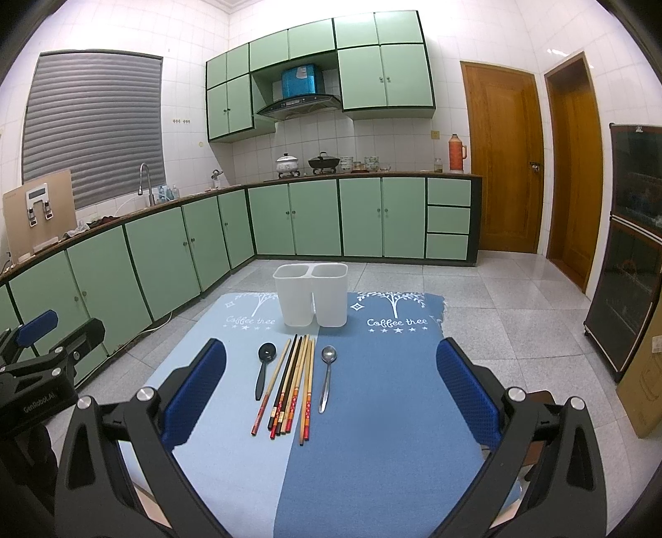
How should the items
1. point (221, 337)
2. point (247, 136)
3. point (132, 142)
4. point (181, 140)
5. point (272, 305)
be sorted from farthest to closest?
1. point (247, 136)
2. point (181, 140)
3. point (132, 142)
4. point (272, 305)
5. point (221, 337)

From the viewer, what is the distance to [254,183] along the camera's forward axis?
2.307 m

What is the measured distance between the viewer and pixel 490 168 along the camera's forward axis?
2.054 meters

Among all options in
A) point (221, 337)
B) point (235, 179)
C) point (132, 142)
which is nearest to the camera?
point (221, 337)

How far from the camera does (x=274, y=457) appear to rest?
0.262 metres

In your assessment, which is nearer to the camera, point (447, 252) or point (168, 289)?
point (168, 289)

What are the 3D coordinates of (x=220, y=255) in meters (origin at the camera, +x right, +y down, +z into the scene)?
(-0.947, -0.113, 2.051)

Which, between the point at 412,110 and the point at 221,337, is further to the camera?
the point at 412,110

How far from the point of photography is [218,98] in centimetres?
212.0

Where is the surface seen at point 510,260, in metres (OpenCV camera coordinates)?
(1.756, -0.086, 2.039)

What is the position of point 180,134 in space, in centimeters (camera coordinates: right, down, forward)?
(-152.1, -135.2, 197.6)

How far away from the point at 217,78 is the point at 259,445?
3150 mm

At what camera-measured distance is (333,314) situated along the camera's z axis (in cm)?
53.1

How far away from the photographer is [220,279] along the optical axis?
6.895ft

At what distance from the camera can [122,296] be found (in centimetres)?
116.6

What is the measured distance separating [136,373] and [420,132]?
2.963 metres

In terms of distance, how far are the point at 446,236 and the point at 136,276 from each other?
232.6cm

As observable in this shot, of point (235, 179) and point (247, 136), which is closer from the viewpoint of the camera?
point (247, 136)

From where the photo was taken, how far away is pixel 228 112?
2.158 m

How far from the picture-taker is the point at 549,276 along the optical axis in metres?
1.657

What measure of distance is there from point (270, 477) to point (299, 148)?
2.826 m

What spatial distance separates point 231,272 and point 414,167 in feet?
6.675

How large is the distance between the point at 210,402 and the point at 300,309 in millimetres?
270
